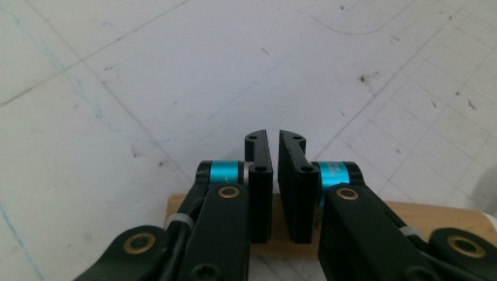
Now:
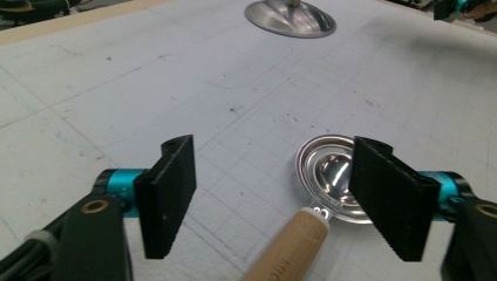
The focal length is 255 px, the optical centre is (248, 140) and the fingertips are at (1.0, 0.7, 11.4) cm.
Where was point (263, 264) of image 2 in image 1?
out of view
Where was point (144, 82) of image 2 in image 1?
[217, 18]
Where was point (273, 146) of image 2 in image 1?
[439, 160]
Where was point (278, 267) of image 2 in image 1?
out of view
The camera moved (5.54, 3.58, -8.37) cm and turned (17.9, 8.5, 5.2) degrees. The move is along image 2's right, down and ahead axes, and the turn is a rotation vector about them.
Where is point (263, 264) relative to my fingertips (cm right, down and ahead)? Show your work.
Same point in image 1: out of view, so can't triangulate
Depth ≈ 12.9 cm
Right of the camera = (x - centre x) × depth / focal length = (263 - 248) × 12.9 / 255 = 0.8 cm
Down from the camera = (y - centre y) × depth / focal length = (264 - 140) × 12.9 / 255 = 6.3 cm
From the fingertips = (right, down, depth) - fingertips = (0.8, 6.3, 12.9) - (1.0, 0.7, 11.4) = (-0.2, 5.6, 1.5) cm
If I closed now, would that point be between the fingertips? no
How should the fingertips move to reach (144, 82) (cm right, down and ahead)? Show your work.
Same point in image 1: (217, 18)
Lens distortion: small
With the camera's turn undone = (217, 18) rotated by (-17.9, -8.5, -5.2) degrees = (175, 108)
Disparity in x = 175 - 144 = 31 px
Pixels from centre = 175 - 248 = -73 px
Depth = (focal length × move right - pixels from centre × move ahead) / disparity = (255 × 5.54 - (-73) × (-8.37)) / 31 = (1412.7 - 611.01) / 31 = 801.69 / 31 = 25.9 cm
Right of the camera = (x - centre x) × depth / focal length = (144 - 248) × 25.9 / 255 = -10.6 cm
Down from the camera = (y - centre y) × depth / focal length = (82 - 140) × 25.9 / 255 = -5.9 cm
From the fingertips = (right, down, depth) - fingertips = (-10.6, -5.9, 25.9) - (1.0, 0.7, 11.4) = (-11.6, -6.6, 14.5) cm
If I closed now, would that point be between the fingertips? no
